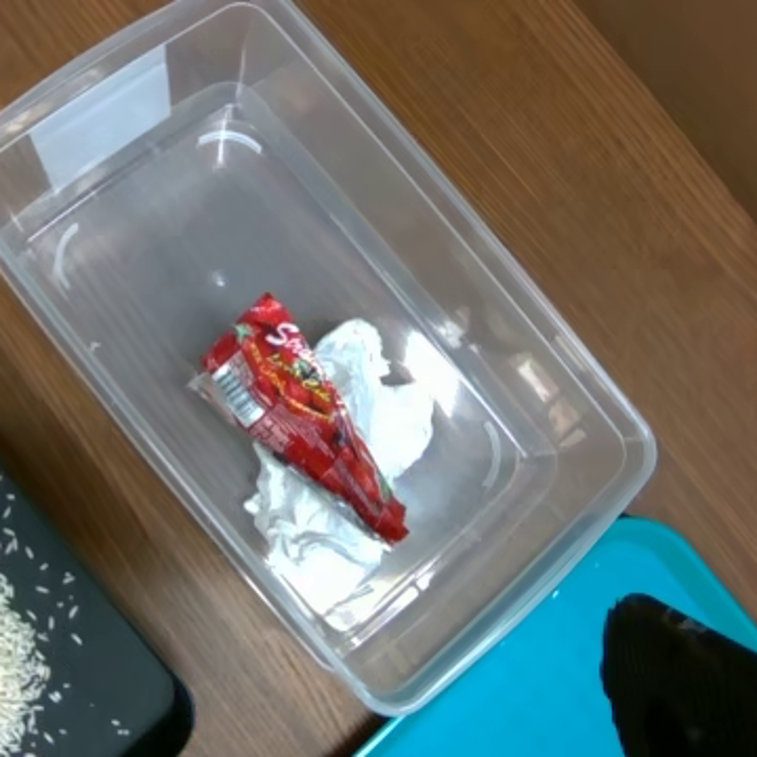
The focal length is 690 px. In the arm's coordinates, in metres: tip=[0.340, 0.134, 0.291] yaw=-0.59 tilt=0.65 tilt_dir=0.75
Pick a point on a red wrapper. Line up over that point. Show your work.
Red wrapper: pixel (272, 390)
Going straight down, the gripper lands at: (188, 531)
Gap right in the image ~ 0.036 m
Gap up in the image ~ 0.071 m
Image right, in the arm's axes = (cos(yaw), sin(yaw)) = (cos(-0.59), sin(-0.59)) = (0.831, -0.556)
Image up, in the arm's axes = (-sin(yaw), cos(yaw)) = (0.556, 0.831)
Move = gap right * image right + gap up * image up = 0.036 * (0.831, -0.556) + 0.071 * (0.556, 0.831) = (0.069, 0.039) m
New position = tip + move = (0.340, 0.134) + (0.069, 0.039) = (0.409, 0.173) m
Distance to move = sqrt(0.069**2 + 0.039**2) = 0.079 m
Already lined up (within 0.02 m)? 0.079 >= 0.02, so no
